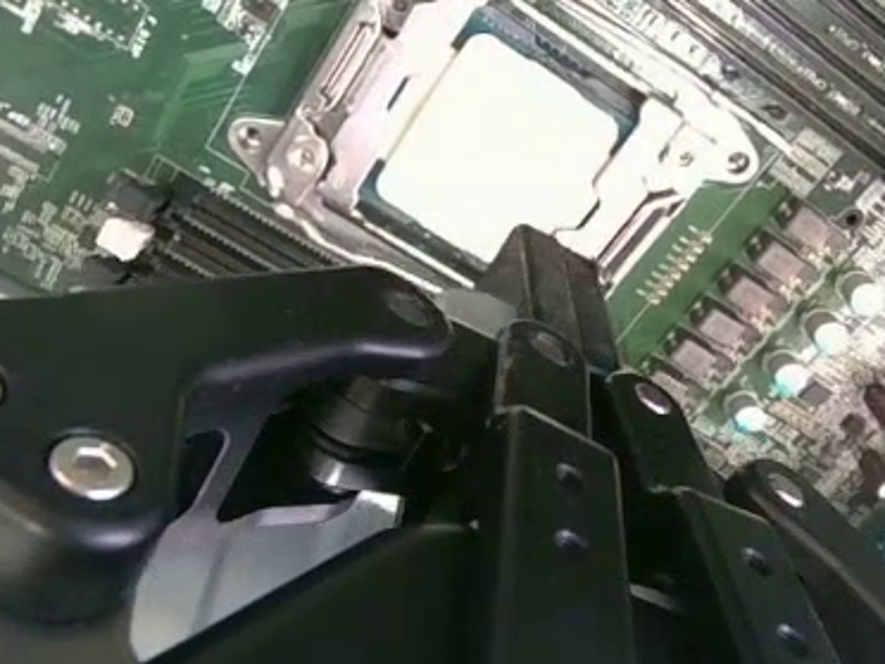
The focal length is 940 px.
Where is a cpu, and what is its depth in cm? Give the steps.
Position in the image: (486, 139)
Edge pixels: (419, 108), (589, 211)
Size in pixels = √((589 - 419)² + (211 - 108)²) = 199 px
Real size ≈ 4.5 cm
Distance = focal length · real size / size in pixels = 940 · 4.5 / 199 = 21.3 cm
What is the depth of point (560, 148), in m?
0.21
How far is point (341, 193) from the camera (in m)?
0.21
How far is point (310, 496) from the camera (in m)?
0.11
